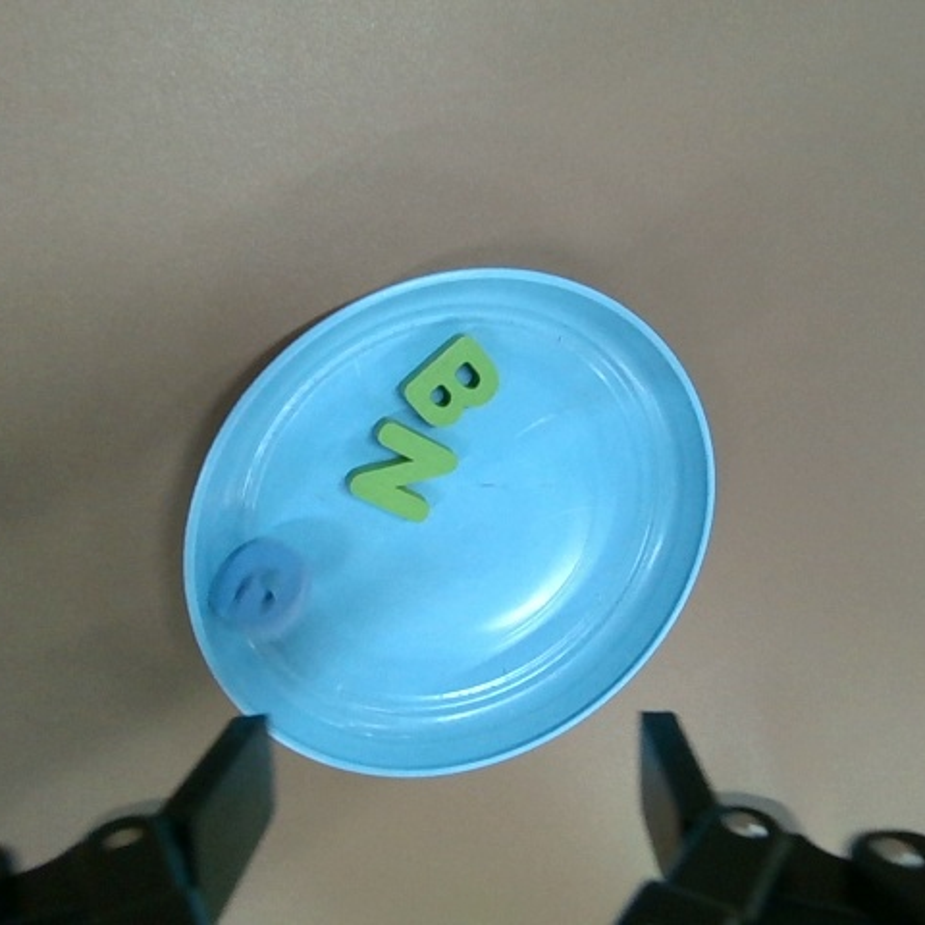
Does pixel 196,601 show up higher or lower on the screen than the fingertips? higher
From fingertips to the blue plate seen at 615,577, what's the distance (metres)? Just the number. 0.160
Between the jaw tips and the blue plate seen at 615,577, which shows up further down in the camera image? the jaw tips
